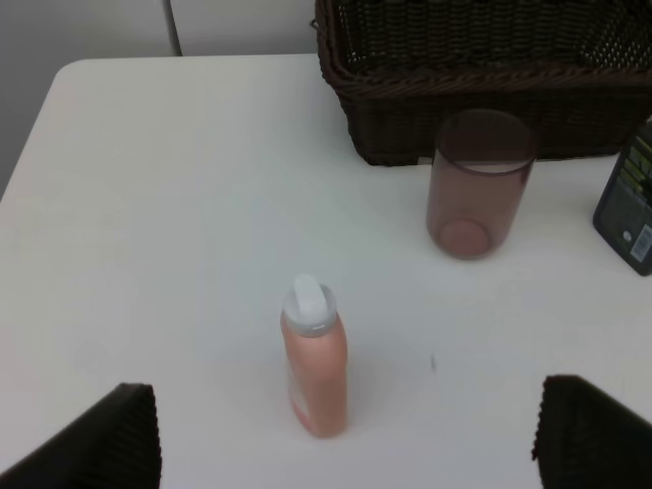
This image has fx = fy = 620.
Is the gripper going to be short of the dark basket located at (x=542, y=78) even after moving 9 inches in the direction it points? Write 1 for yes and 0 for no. 1
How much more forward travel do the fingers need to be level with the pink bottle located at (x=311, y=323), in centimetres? 16.9
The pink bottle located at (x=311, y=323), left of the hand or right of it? left
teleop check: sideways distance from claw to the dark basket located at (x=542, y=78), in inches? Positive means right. +6.0
